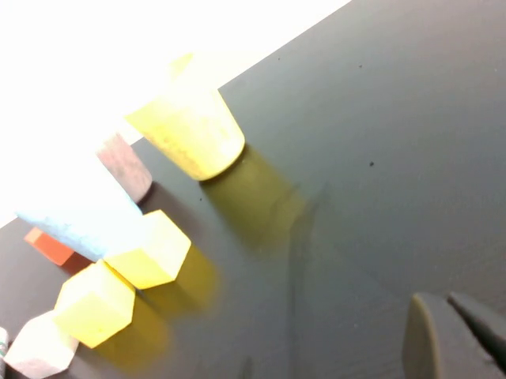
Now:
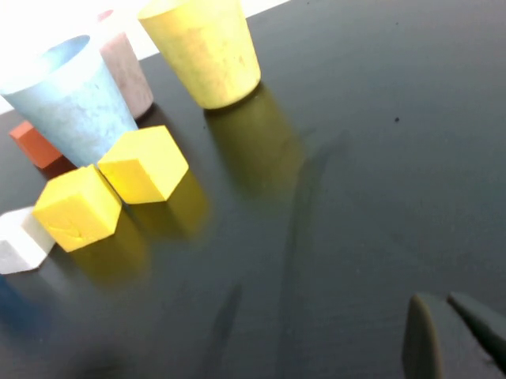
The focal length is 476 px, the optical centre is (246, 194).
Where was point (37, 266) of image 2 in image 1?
[67, 367]
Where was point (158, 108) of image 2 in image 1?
[158, 186]
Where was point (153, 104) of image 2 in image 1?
[153, 183]
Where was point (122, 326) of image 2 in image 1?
out of view
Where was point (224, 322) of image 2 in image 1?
out of view
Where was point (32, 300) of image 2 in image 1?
out of view
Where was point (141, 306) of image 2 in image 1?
out of view
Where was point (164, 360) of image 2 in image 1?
out of view
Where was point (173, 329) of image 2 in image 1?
out of view
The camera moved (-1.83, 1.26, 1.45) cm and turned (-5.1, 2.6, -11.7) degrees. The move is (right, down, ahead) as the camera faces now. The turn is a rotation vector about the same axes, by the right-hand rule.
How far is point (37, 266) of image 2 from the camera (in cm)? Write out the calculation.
In image 1: (67, 367)
Lens distortion: small
With the camera's turn undone = (67, 367) rotated by (5.1, -2.6, 11.7) degrees = (20, 282)
Disparity in x = 20 - 37 = -17 px
Pixels from centre = 20 - 246 = -226 px
Depth = (focal length * move right - pixels from centre * move ahead) / disparity = (476 * (-1.83) - (-226) * 1.45) / (-17) = (-871.08 - (-327.7)) / (-17) = -543.38 / (-17) = 32.0 cm
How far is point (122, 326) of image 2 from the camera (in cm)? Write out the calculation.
In image 1: out of view, so can't triangulate
Estimated depth ≈ 23.4 cm
